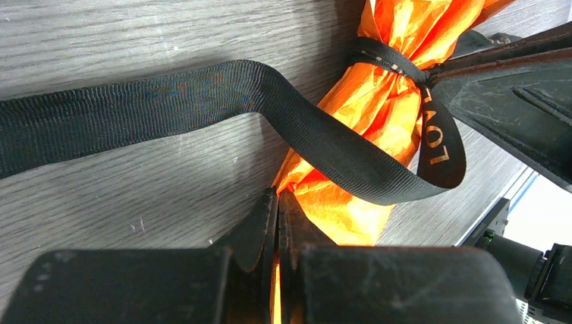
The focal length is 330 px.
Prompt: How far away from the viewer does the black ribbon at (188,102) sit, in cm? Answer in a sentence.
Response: From the lens, the black ribbon at (188,102) is about 11.3 cm away.

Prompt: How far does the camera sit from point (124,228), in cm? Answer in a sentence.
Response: In camera coordinates, point (124,228) has a depth of 11.3 cm.

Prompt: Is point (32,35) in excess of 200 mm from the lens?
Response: no

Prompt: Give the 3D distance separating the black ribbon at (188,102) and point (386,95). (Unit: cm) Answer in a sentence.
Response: The actual distance between the black ribbon at (188,102) and point (386,95) is close to 8.3 cm.

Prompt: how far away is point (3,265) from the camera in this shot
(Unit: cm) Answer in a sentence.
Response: In this image, the depth of point (3,265) is roughly 9.2 cm.

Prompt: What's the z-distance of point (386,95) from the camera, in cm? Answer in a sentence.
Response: Looking through the camera, point (386,95) is about 14.1 cm away.

